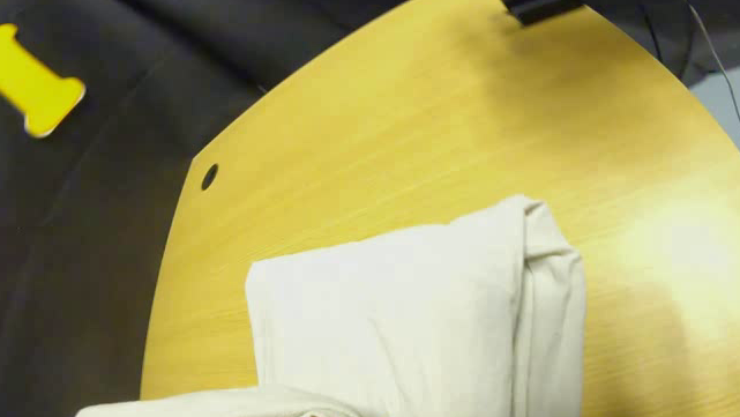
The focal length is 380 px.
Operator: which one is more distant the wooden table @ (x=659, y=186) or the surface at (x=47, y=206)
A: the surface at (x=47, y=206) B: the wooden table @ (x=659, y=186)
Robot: A
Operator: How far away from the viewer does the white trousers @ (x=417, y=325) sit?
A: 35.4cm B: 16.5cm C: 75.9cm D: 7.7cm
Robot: B
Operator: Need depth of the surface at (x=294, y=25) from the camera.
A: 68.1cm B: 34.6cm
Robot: A
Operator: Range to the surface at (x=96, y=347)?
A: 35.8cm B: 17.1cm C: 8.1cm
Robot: A
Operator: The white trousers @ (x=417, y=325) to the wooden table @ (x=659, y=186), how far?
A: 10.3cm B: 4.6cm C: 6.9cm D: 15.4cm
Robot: D
